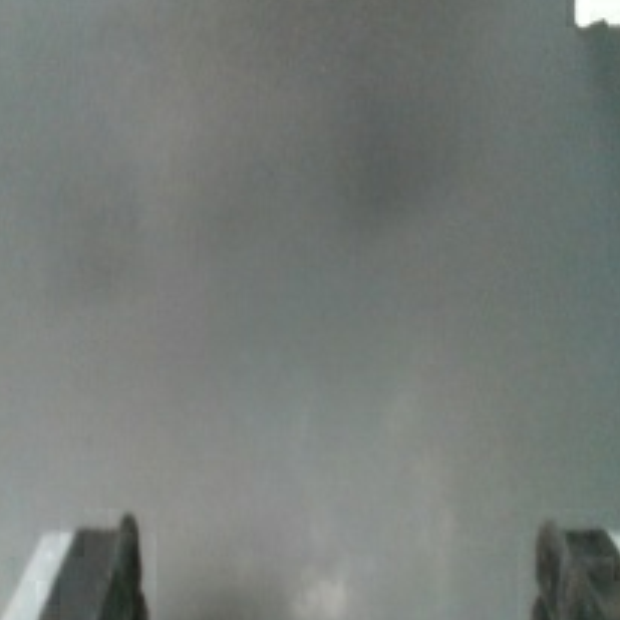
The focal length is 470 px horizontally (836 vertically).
Along the viewing direction, how far away is the spot at pixel (91, 504)?
[A] 12 centimetres
[B] 6 centimetres
Answer: A
The spot at pixel (185, 452) and the spot at pixel (7, 359): distance?
[A] 8 centimetres
[B] 4 centimetres
Answer: B
How far does the spot at pixel (212, 13) lie from the point of view of this shot?
[A] 7 centimetres
[B] 3 centimetres
[C] 5 centimetres
[D] 10 centimetres
Answer: D
Where along the depth axis is the spot at pixel (185, 452), counting from the camera?
[A] 12 centimetres
[B] 8 centimetres
Answer: A
